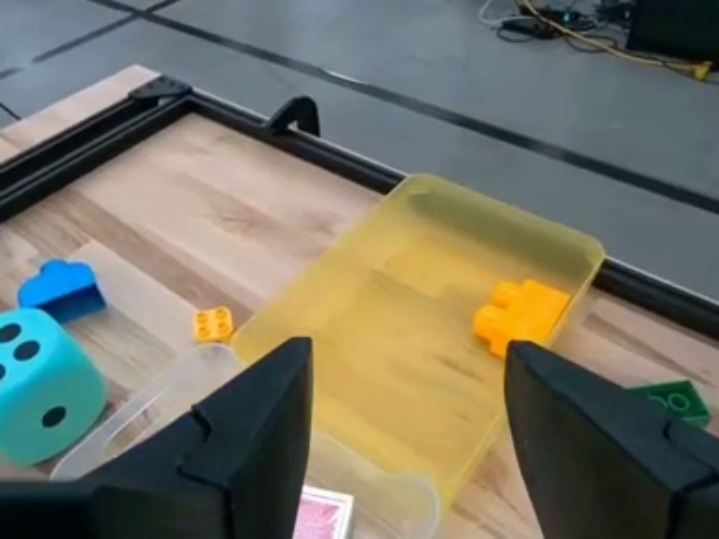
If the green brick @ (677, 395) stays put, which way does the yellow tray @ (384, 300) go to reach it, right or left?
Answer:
right
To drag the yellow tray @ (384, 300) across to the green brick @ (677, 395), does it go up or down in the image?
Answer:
down
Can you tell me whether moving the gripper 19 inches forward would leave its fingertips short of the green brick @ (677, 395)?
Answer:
no
